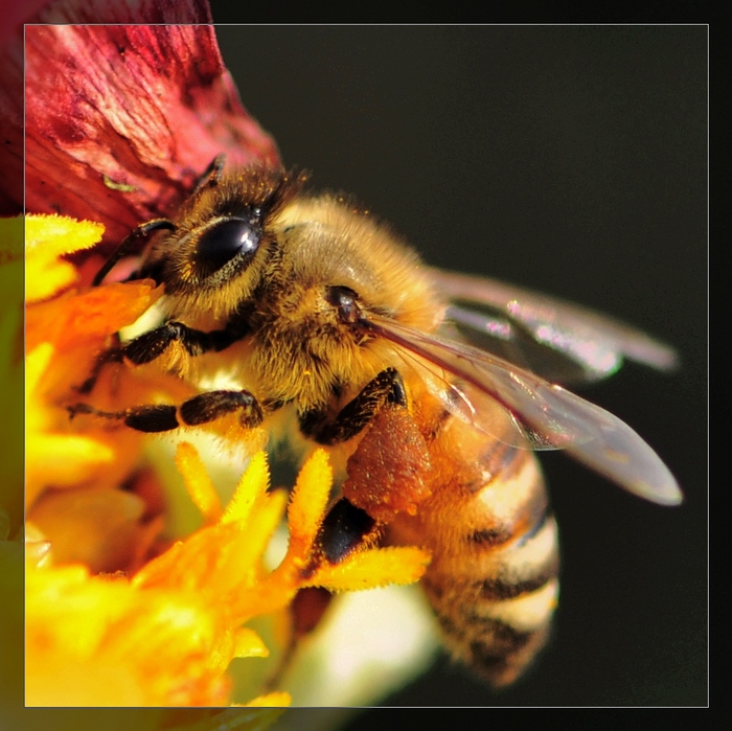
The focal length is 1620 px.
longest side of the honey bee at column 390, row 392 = 15 millimetres
